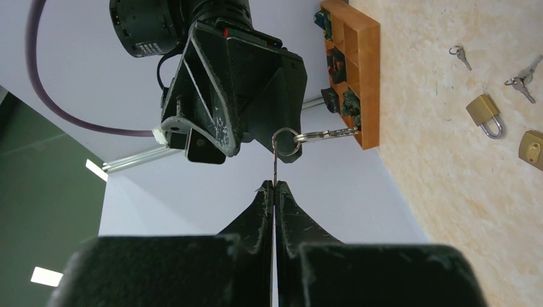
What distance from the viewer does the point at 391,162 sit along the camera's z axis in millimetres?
742

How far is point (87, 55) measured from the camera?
0.749m

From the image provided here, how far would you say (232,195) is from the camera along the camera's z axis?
2.936 ft

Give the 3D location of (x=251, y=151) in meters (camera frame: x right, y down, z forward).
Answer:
(-0.087, -0.006, 0.972)

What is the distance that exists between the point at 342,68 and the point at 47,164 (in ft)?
6.856

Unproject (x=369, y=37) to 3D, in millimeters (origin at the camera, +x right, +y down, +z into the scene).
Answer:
(197, -246, 583)

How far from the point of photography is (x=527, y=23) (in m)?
0.279

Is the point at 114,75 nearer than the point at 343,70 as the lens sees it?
No

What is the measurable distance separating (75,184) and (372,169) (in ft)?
5.909

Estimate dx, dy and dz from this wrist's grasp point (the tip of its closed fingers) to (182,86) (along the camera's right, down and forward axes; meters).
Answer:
(-0.067, -0.067, 0.048)

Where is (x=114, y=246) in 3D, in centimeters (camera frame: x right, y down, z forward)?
(-2.0, 1.1, 3.3)

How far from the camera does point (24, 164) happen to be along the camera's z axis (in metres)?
1.896

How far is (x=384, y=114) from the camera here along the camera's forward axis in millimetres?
689

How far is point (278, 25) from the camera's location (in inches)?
31.19

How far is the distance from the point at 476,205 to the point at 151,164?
0.988 meters

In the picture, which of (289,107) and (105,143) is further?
(105,143)

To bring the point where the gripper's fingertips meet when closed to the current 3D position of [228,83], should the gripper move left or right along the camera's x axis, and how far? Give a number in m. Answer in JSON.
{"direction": "left", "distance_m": 0.026}

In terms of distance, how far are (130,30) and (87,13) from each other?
601 millimetres

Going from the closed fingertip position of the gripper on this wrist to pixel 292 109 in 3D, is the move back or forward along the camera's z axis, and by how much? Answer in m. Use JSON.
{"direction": "forward", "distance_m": 0.023}

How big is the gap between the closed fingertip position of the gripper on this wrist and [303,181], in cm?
72.2

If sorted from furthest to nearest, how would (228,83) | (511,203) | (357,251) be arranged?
(511,203) → (228,83) → (357,251)

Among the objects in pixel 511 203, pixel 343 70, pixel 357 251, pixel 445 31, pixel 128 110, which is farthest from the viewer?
pixel 128 110

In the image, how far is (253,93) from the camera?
0.212 m

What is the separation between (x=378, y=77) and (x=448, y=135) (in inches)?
9.69

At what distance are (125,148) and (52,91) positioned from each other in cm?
28.9

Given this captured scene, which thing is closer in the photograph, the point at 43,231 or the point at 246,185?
the point at 246,185

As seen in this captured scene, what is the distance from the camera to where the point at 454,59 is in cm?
39.3
